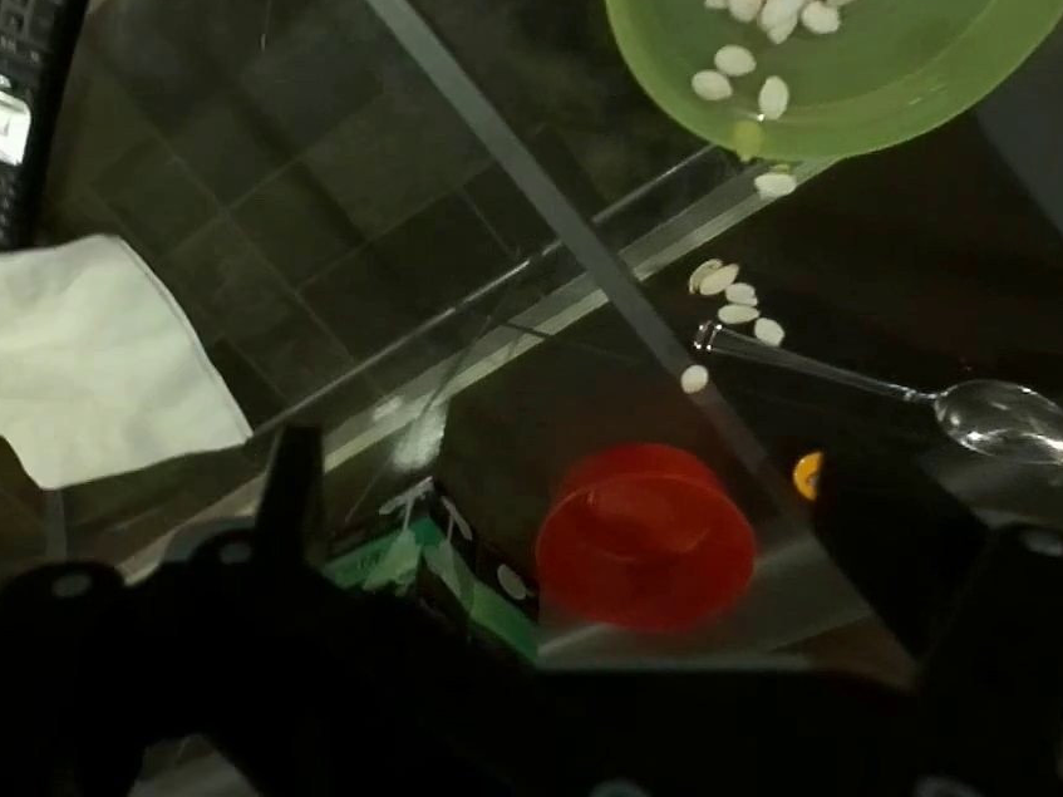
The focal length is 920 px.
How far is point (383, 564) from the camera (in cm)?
53.2
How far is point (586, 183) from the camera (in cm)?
47.0
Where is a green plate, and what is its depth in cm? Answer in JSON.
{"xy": [987, 6], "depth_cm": 37.2}
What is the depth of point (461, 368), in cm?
54.4
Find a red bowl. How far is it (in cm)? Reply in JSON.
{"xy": [645, 539], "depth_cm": 56.4}
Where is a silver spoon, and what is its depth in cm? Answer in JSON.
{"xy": [846, 373], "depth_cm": 49.6}
